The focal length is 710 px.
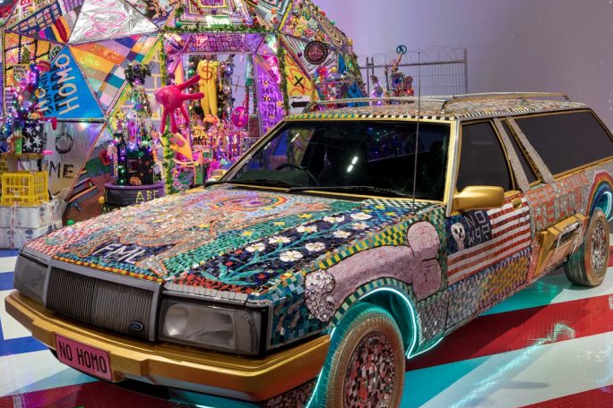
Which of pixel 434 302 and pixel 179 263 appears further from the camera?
pixel 434 302

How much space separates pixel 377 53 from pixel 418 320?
11.7 m

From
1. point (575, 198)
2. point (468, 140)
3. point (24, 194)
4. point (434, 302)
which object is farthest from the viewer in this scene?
point (24, 194)

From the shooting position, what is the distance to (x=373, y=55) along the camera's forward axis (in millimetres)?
14171

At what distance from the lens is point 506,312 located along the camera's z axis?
5.33 m

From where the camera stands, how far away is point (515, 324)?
507cm

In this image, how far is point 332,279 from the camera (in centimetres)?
288

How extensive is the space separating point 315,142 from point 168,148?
16.9 ft

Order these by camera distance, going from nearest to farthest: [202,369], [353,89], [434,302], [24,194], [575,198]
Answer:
[202,369], [434,302], [575,198], [24,194], [353,89]

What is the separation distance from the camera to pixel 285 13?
9.76 metres

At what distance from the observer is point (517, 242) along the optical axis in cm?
419

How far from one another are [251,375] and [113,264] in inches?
34.4

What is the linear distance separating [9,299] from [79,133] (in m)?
5.50

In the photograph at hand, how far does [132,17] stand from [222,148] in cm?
210

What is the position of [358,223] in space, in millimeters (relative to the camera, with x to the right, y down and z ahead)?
(244, 89, 3296)

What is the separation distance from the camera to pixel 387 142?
13.4 feet

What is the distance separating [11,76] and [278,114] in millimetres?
3649

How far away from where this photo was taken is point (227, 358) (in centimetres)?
265

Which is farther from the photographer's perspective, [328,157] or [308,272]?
[328,157]

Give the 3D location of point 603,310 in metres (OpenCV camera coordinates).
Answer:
(2.25, 0.81, 5.40)

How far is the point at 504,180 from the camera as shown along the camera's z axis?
14.2 feet

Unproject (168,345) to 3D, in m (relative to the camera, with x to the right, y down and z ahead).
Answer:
(-0.54, 0.56, 2.78)

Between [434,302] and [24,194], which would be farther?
[24,194]
